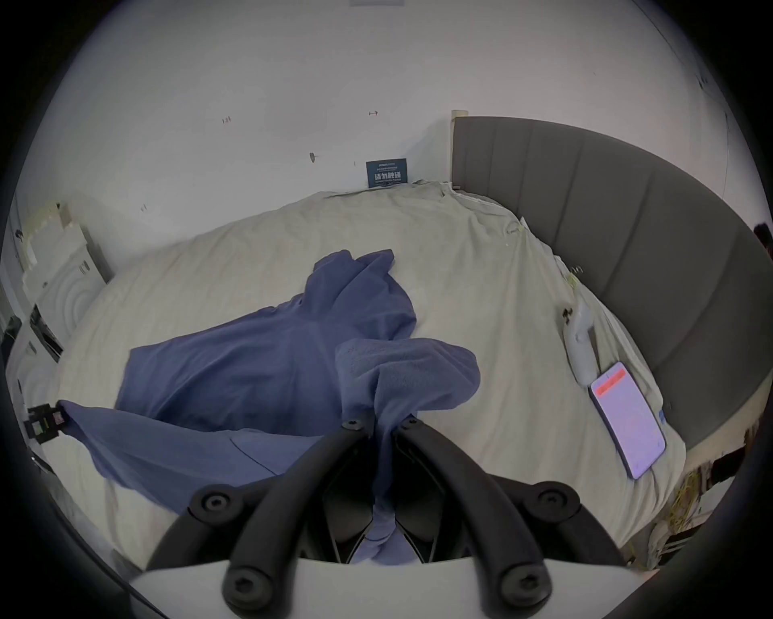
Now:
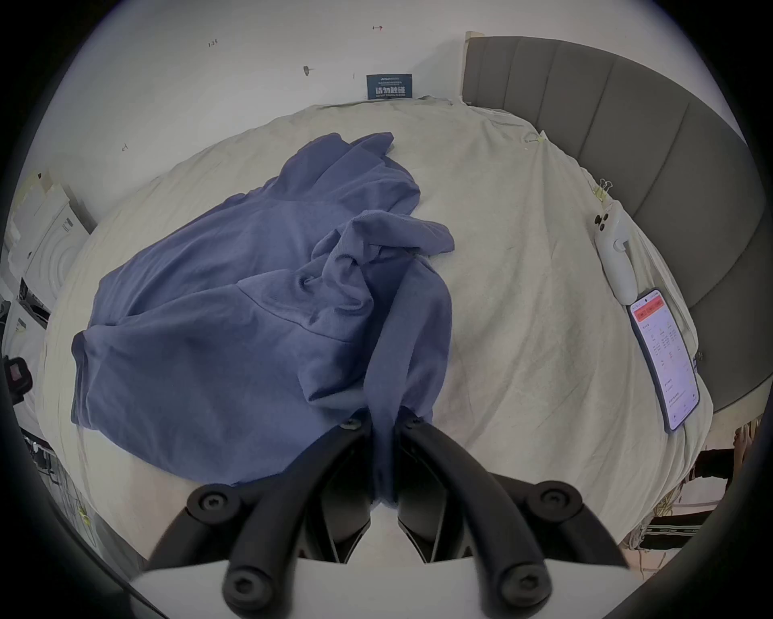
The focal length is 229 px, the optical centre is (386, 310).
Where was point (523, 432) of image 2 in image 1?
hidden
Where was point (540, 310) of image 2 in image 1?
[505, 408]
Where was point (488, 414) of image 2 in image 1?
hidden
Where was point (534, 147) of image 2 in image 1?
[513, 241]
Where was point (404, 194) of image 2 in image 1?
[404, 321]
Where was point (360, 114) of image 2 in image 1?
[363, 210]
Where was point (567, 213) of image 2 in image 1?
[539, 312]
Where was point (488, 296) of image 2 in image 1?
[465, 403]
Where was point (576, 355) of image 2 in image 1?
[533, 437]
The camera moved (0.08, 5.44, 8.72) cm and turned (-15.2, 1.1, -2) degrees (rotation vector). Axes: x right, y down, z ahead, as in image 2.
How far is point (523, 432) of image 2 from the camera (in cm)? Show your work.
In image 1: hidden, so can't triangulate
Estimated depth ≈ 12.3 cm
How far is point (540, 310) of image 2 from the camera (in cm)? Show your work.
In image 1: (505, 408)
Lens distortion: too large to triangulate
Estimated depth ≈ 16.3 cm
